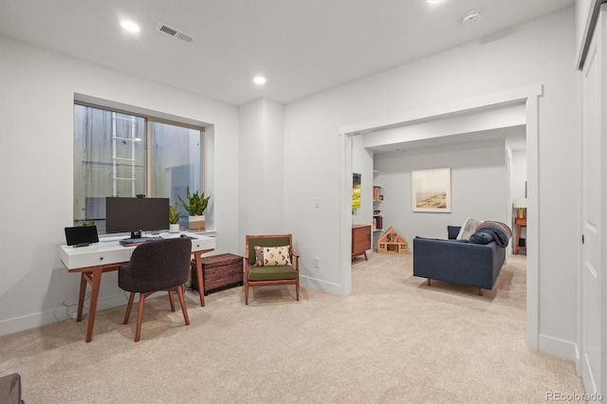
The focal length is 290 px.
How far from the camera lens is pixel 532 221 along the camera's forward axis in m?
2.34

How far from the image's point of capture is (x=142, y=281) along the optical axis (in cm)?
255

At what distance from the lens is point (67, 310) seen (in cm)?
296

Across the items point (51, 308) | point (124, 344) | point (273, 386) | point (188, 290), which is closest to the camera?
point (273, 386)

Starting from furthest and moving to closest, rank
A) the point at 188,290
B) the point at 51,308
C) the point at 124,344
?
the point at 188,290
the point at 51,308
the point at 124,344

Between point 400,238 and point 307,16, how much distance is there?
214 inches

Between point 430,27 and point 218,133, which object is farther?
point 218,133

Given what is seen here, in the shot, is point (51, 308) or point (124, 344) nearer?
point (124, 344)

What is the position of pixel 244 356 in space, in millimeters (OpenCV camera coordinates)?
(-452, 1176, 2240)

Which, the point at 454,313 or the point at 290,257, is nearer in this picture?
the point at 454,313

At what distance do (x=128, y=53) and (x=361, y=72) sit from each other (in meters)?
2.43

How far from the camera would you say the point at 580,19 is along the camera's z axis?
1794mm

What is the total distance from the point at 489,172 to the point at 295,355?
5.50 meters

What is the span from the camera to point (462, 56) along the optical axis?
272cm

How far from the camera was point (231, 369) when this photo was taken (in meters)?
2.07

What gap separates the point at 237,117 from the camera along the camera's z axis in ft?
14.8

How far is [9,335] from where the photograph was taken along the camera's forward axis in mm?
2604

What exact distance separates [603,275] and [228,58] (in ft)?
10.6

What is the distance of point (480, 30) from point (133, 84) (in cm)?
361

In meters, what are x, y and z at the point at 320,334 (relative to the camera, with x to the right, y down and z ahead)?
(0.15, 1.17, 2.60)

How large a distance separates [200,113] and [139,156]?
3.22ft

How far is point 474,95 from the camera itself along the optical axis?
264 cm

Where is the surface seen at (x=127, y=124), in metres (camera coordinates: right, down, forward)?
(-2.21, -0.97, 3.70)
